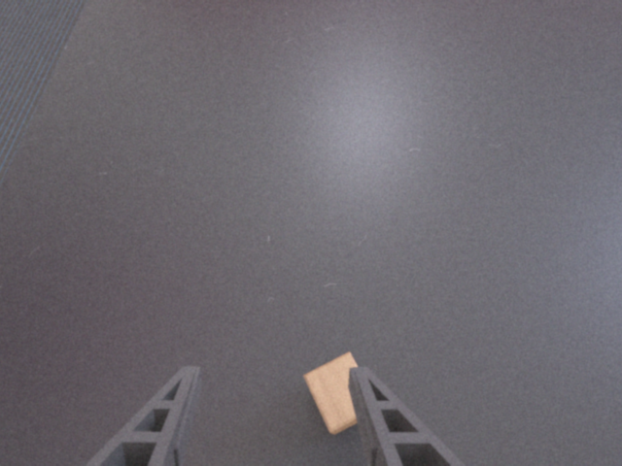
Input: farther from camera: the block at 333,392 than pixel 66,175? Yes or no?
Output: No.
Input: farther from camera: pixel 569,342 than pixel 254,66? Yes or no?
Output: No.
Input: farther from camera: pixel 338,389 than pixel 472,143? Yes or no?
Output: No.
Input: Need depth of pixel 428,385 from the camera. (Unit: inches) Tell me briefly.
Output: About 10.0 inches from the camera.
Input: Now find how far the block at 333,392 is from pixel 254,66. (Unit: inches) Tell me briefly.
Output: ~13.6 inches
Input: What distance separates pixel 381,318 from the camera (inches)? Tell me briefly.
Output: About 10.8 inches from the camera.
